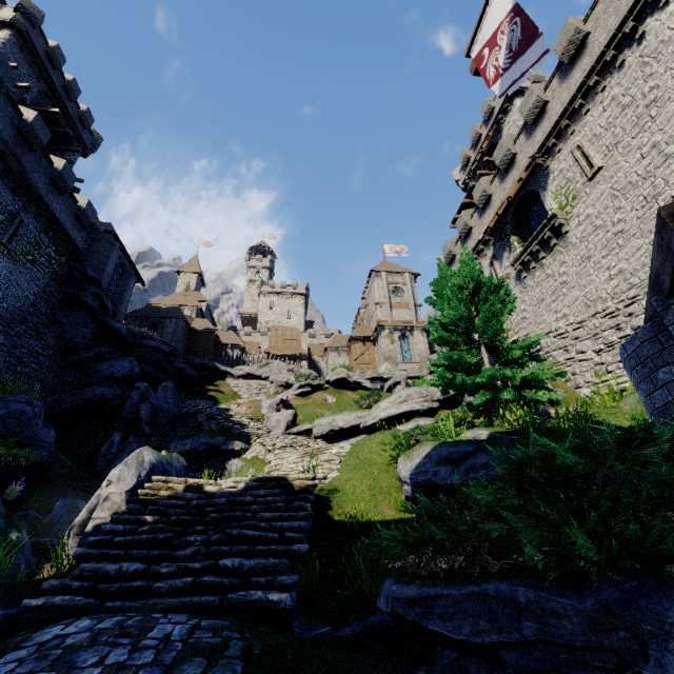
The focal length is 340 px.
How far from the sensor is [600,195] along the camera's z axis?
52.2 ft

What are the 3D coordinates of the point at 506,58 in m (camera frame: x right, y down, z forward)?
(2.86, -4.72, 5.71)

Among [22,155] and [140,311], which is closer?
[22,155]

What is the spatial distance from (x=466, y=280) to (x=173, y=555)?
11.9 m

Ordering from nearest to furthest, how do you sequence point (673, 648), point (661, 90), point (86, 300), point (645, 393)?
1. point (673, 648)
2. point (645, 393)
3. point (661, 90)
4. point (86, 300)

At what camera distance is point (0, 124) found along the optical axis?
18.0 m

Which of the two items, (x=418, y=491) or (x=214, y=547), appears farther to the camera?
(x=418, y=491)

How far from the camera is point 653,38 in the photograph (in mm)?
13734

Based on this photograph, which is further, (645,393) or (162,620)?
(645,393)

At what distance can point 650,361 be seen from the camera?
4.21m

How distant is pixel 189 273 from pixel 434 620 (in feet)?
205

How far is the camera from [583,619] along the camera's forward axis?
2.43 meters

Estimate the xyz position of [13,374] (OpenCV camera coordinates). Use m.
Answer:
(-18.20, 2.10, 18.94)

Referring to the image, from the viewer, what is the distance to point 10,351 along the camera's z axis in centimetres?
1894

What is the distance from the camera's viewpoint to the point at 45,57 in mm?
28359

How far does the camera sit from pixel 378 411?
17141 millimetres

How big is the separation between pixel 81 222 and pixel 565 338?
1275 inches

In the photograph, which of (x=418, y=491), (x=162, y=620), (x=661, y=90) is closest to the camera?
(x=162, y=620)

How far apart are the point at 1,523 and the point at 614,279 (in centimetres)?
2366

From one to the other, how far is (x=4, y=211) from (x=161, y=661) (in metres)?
25.2

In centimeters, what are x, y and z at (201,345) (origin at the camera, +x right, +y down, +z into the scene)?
(-1672, 111, 4162)

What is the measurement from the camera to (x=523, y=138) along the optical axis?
68.4 ft

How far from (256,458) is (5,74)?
23.8 meters
